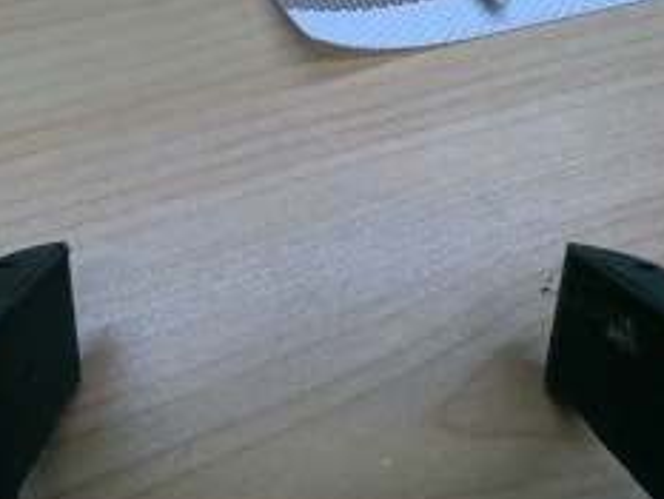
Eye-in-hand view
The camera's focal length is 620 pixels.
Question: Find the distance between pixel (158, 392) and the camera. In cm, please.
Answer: 10.1 centimeters

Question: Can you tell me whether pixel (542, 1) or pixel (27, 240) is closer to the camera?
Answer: Pixel (27, 240)

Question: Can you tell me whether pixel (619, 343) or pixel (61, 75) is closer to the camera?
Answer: Pixel (619, 343)

